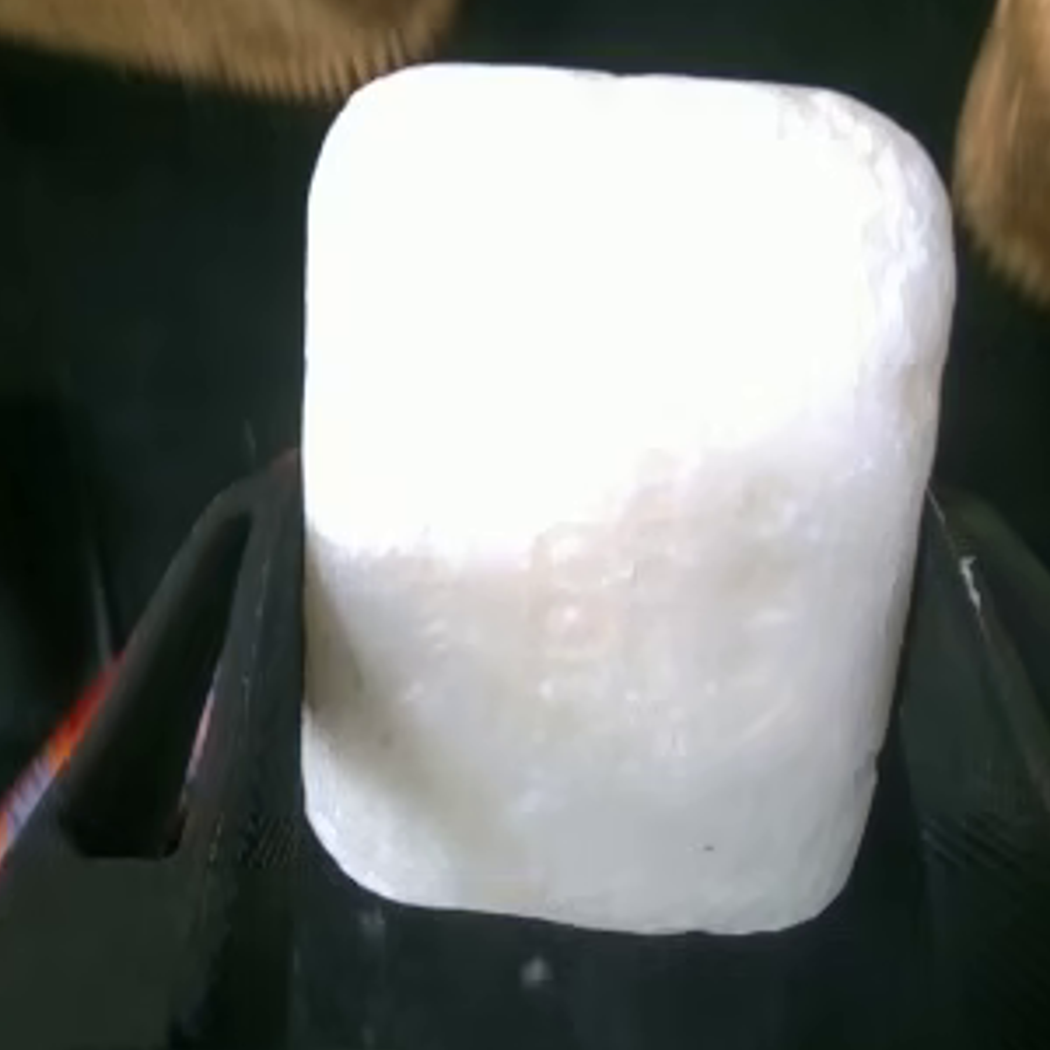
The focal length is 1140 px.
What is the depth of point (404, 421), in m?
0.11
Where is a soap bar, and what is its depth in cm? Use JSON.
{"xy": [631, 260], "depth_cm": 10.8}
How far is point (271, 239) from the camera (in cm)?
22.9
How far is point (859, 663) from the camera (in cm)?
11.6
